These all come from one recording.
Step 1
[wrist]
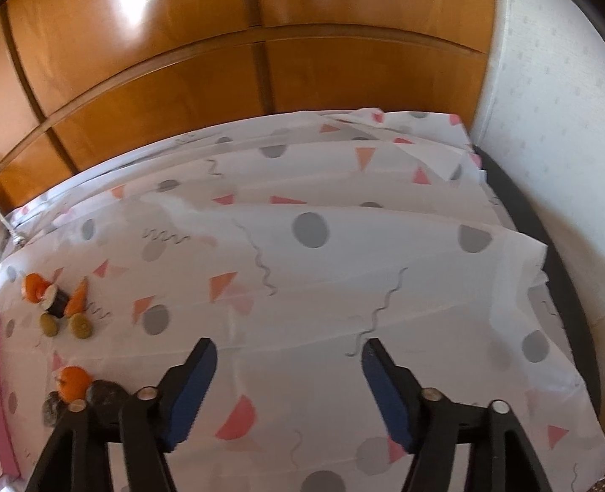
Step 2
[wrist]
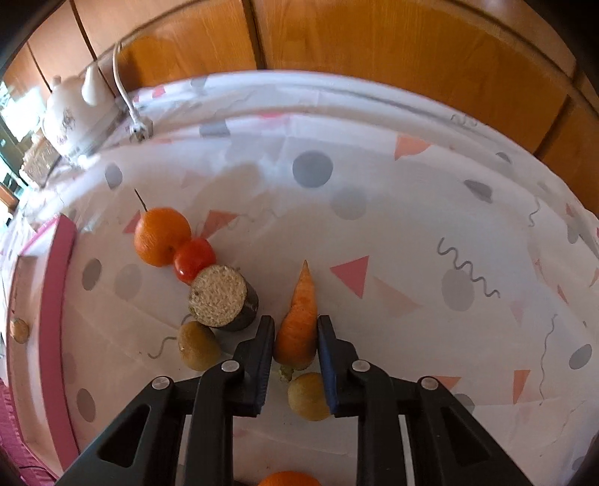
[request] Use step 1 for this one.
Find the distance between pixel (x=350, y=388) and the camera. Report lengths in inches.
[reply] Approximately 6.4 inches.
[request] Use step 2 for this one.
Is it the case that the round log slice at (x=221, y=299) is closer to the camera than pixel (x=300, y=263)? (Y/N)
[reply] Y.
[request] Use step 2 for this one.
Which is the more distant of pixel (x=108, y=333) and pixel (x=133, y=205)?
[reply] Pixel (x=133, y=205).
